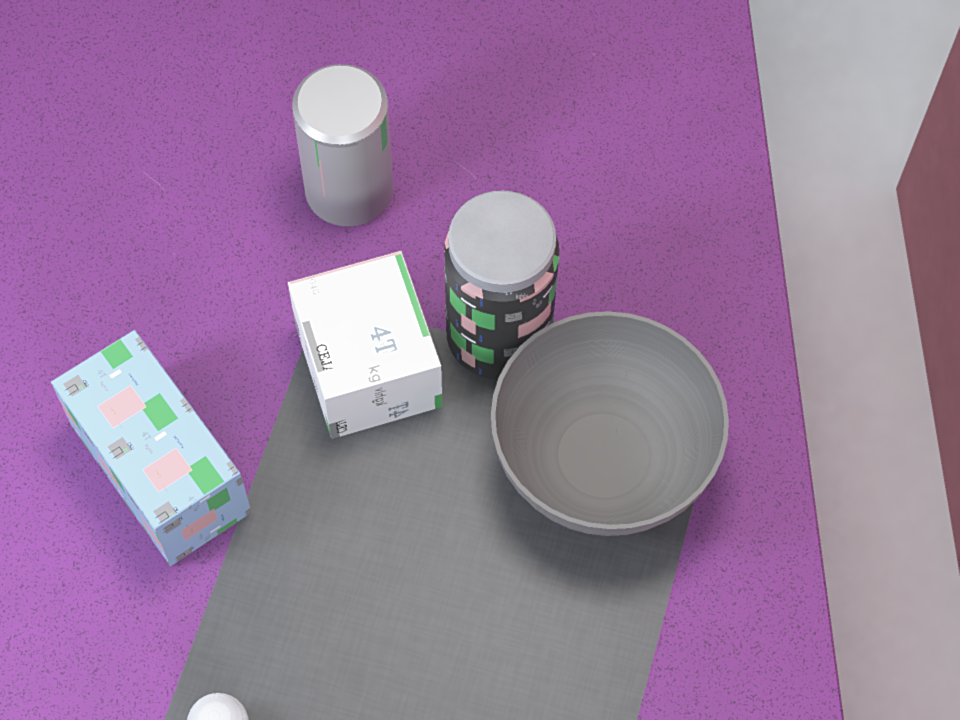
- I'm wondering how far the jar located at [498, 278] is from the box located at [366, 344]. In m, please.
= 0.12
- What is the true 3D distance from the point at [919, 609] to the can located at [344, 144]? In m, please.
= 0.91
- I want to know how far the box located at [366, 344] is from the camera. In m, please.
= 1.29
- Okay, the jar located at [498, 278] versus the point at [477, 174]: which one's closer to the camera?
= jar located at [498, 278]
